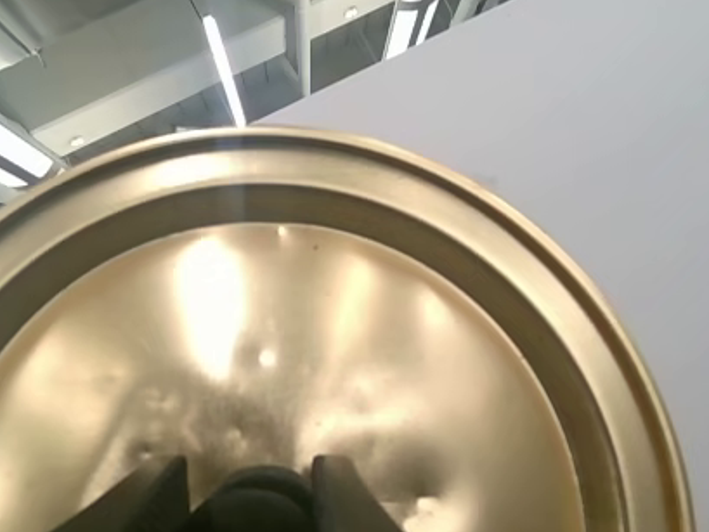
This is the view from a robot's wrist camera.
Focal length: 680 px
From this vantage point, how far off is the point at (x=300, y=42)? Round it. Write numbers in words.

Nine feet.

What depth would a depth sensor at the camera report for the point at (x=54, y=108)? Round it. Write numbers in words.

Eight feet.

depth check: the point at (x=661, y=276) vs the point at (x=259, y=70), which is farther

The point at (x=259, y=70).

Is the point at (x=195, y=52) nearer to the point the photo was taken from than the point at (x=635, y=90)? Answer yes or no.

No.

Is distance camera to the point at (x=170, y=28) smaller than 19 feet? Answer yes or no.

Yes.

